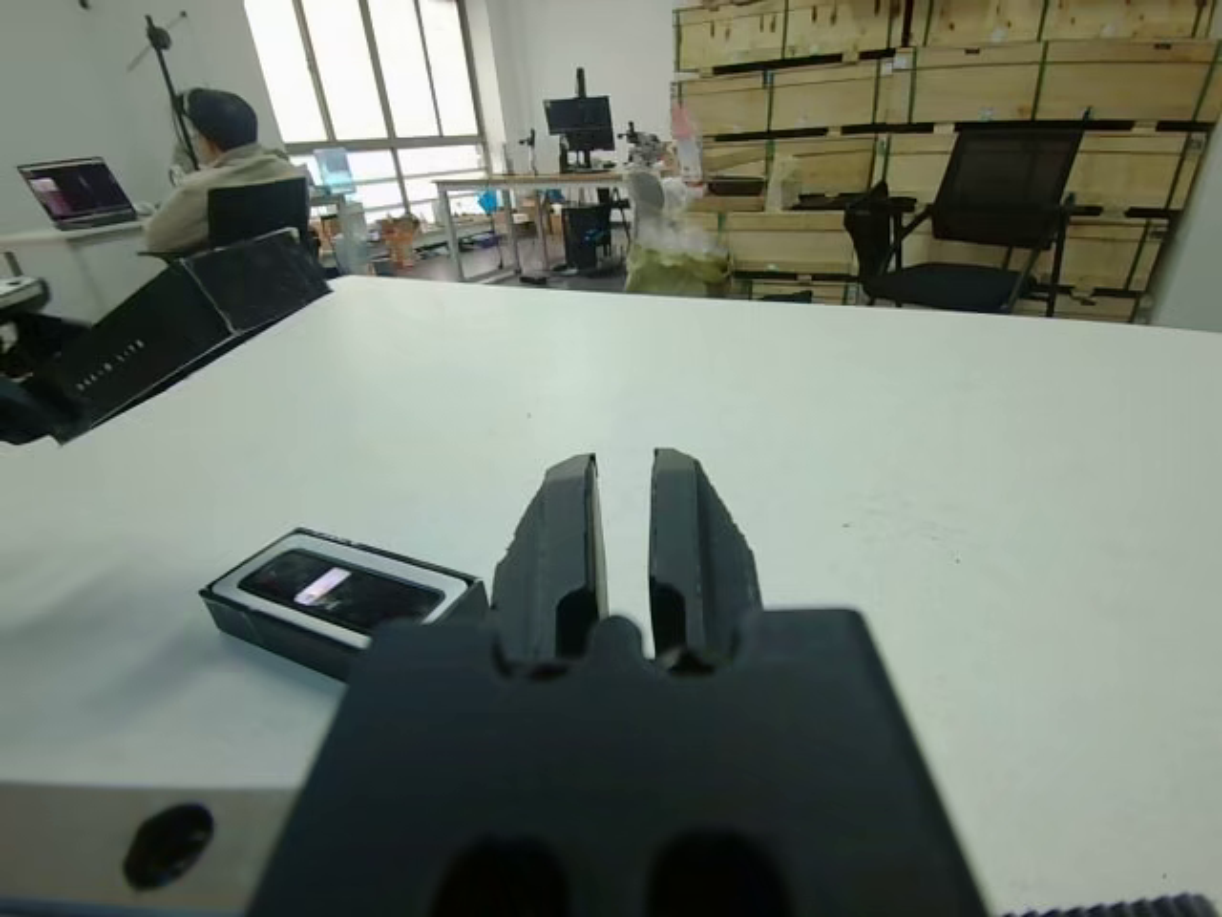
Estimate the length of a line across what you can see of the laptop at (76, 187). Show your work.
Actual span ≈ 23.0 cm
Edges: (73, 159), (81, 225)
Span in the image = sqrt((81 - 73)^2 + (225 - 159)^2) = 66 px
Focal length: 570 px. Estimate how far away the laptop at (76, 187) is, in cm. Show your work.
Depth = focal length * actual span / span in the image = 570 * 23.0 / 66 = 198.6 cm
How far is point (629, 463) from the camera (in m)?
0.34
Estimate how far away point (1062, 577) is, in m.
0.23
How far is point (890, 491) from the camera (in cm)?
30.0
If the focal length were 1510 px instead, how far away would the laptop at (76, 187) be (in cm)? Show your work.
Depth = focal length * actual span / span in the image = 1510 * 23.0 / 66 = 526.2 cm
